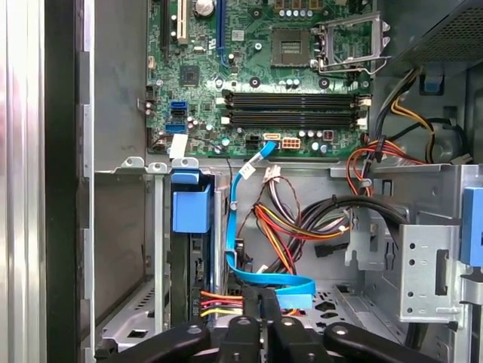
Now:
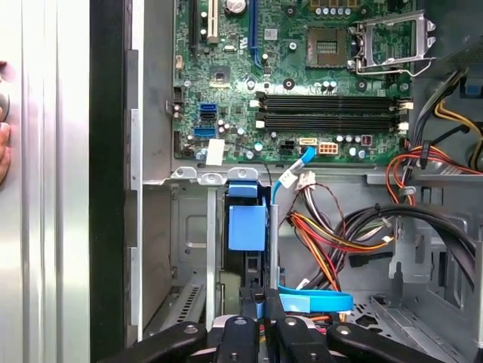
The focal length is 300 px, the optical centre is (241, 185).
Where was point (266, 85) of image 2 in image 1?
[233, 84]
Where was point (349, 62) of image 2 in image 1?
[312, 61]
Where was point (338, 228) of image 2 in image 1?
[297, 218]
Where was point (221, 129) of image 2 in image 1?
[190, 125]
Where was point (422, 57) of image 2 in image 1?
[378, 56]
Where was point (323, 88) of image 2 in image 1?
[287, 86]
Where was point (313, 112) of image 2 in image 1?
[278, 109]
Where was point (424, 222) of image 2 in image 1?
[376, 212]
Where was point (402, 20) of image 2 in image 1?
[360, 21]
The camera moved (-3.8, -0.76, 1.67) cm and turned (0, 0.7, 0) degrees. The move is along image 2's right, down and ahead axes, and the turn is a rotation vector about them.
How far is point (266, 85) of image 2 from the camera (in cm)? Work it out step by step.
In image 1: (233, 84)
Lens distortion: small
Without the rotation = (233, 84) rotated by (0, -0.7, 0) degrees = (229, 84)
Disparity in x = 229 - 266 = -37 px
Pixels from centre = 229 - 241 = -12 px
Depth = (focal length * move right - pixels from centre * move ahead) / disparity = (300 * (-3.8) - (-12) * 1.67) / (-37) = (-1140 - (-20.04)) / (-37) = -1119.96 / (-37) = 30.3 cm
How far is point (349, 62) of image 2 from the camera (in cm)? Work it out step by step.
In image 1: (312, 61)
Lens distortion: small
Without the rotation = (312, 61) rotated by (0, -0.7, 0) degrees = (308, 61)
Disparity in x = 308 - 349 = -41 px
Pixels from centre = 308 - 241 = 67 px
Depth = (focal length * move right - pixels from centre * move ahead) / disparity = (300 * (-3.8) - 67 * 1.67) / (-41) = (-1140 - 111.89) / (-41) = -1251.89 / (-41) = 30.5 cm
